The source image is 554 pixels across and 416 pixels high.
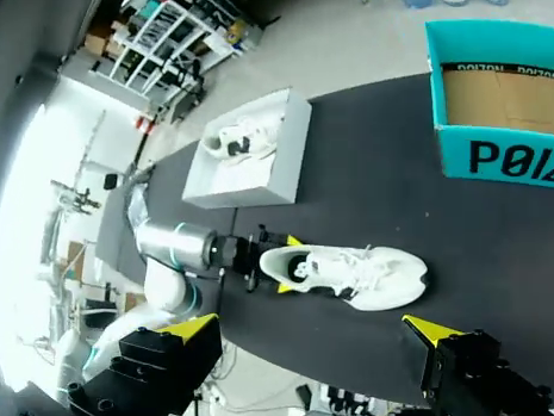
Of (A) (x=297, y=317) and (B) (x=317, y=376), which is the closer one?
(B) (x=317, y=376)

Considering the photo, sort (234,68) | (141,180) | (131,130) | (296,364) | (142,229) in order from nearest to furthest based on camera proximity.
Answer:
1. (296,364)
2. (142,229)
3. (141,180)
4. (234,68)
5. (131,130)

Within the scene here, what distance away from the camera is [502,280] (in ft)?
0.896

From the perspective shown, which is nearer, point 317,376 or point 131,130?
point 317,376

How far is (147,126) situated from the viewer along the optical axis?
447.4 centimetres

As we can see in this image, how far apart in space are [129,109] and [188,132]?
7.488 ft

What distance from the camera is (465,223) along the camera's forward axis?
0.344 meters

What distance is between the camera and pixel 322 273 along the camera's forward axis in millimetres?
401

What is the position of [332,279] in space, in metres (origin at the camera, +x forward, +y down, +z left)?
(0.388, 0.115, -0.089)

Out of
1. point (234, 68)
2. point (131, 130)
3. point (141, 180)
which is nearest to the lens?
point (141, 180)

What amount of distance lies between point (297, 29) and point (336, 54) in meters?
1.008

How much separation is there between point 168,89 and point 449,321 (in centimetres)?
570.2

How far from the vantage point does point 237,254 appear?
1.511ft

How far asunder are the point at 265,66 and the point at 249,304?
2685 millimetres

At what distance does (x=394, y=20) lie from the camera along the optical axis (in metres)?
1.587

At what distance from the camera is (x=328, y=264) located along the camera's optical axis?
1.287ft

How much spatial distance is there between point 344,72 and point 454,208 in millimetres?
1765

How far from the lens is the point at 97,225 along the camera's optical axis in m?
3.448

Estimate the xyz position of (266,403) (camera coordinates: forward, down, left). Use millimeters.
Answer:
(1287, 1259, 118)

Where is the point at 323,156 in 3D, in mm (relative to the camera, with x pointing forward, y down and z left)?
(586, -123, -108)

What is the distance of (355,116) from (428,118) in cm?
17.8

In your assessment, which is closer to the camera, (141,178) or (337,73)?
(141,178)

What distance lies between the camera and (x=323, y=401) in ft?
3.093
